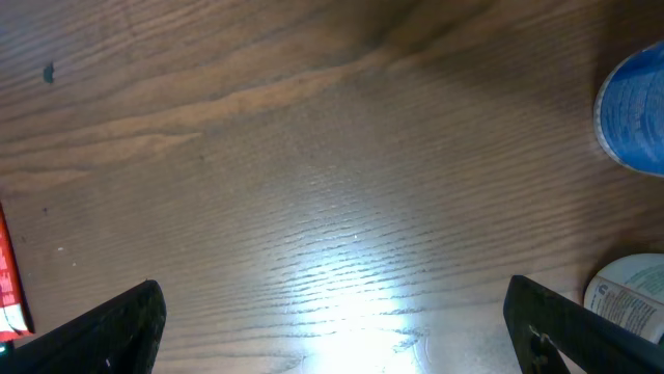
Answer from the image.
Compared with the fingertips, the package at (624, 297) sits off to the side by 15.4 centimetres to the right.
Along the gripper's pointing direction, the package at (624, 297) lies ahead of the fingertips by 6.4 centimetres.
